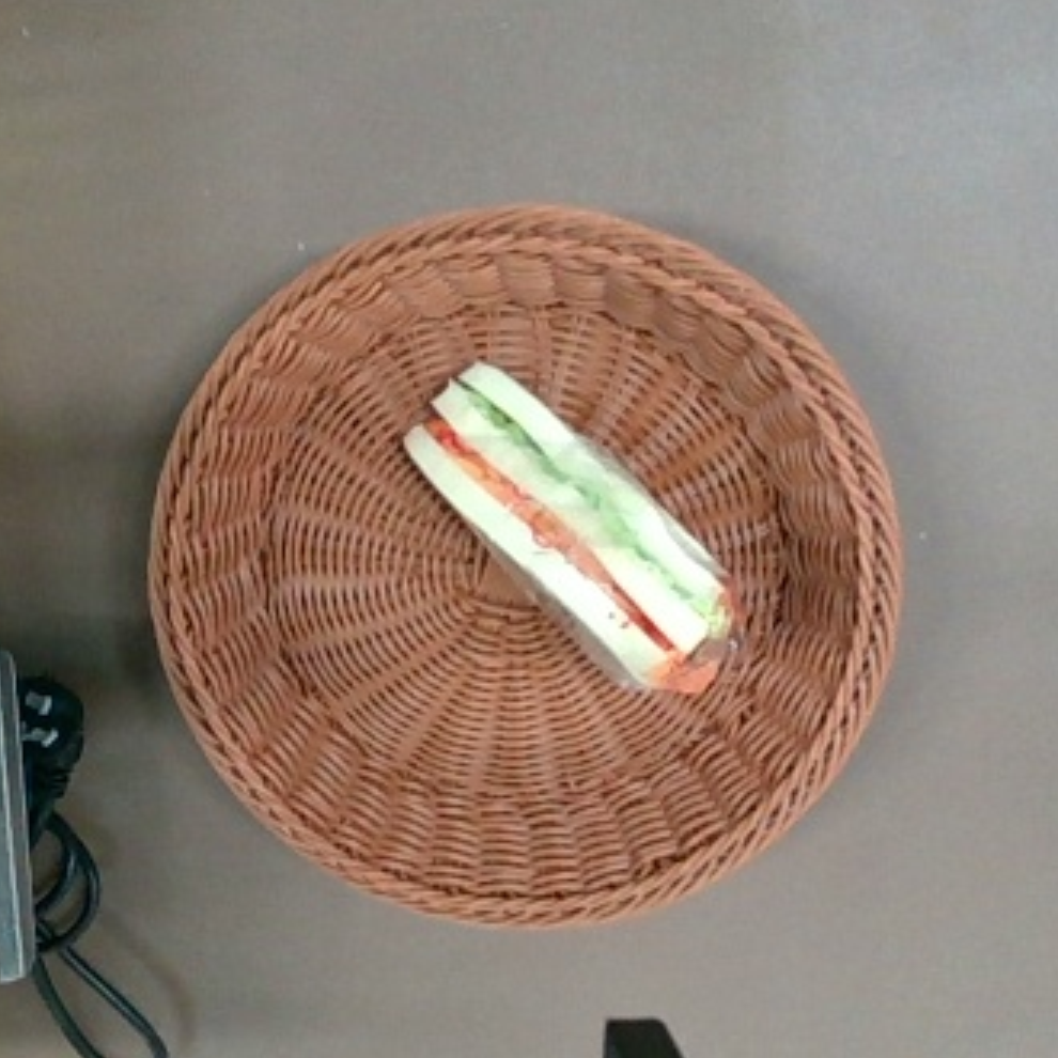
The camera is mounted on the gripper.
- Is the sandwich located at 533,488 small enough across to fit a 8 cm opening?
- Yes.
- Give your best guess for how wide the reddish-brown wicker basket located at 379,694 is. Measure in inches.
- About 11.5 in.
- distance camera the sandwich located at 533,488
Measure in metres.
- About 0.448 m.
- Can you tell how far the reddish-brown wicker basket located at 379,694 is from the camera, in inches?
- About 21.8 in.
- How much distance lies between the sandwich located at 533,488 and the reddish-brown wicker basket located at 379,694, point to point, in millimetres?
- About 145 mm.
